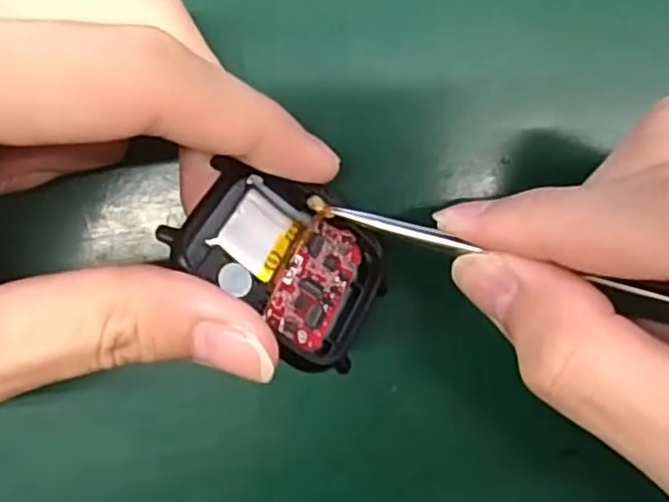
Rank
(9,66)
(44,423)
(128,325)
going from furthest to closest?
(44,423), (128,325), (9,66)

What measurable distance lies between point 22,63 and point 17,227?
0.078 metres

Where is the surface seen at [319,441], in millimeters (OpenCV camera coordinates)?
(-4, 48, 171)

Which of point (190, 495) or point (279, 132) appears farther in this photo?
point (190, 495)

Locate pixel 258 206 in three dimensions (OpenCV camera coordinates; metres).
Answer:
(-0.017, -0.010, 0.148)

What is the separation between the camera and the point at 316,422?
17.1 cm

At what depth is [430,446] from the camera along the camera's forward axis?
17.2 cm

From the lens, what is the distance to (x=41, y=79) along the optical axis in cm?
10.5

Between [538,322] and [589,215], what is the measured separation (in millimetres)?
22

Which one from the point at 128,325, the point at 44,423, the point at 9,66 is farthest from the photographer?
the point at 44,423

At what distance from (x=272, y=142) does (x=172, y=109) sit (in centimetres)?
2.4

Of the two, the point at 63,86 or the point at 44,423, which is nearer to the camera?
the point at 63,86

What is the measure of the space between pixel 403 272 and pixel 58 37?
97mm

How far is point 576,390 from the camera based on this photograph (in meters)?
0.122

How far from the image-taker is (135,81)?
0.113m

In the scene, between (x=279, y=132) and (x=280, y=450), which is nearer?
(x=279, y=132)

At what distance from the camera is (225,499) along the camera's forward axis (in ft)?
0.555

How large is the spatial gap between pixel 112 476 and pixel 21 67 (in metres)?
0.105

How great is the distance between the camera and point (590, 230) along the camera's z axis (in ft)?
0.400

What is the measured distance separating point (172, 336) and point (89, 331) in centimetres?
1.5

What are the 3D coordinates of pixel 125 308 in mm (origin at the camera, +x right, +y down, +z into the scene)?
(-38, 11, 123)

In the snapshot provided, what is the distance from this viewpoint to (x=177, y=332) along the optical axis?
4.95 inches

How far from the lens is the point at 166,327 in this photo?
12.5 centimetres
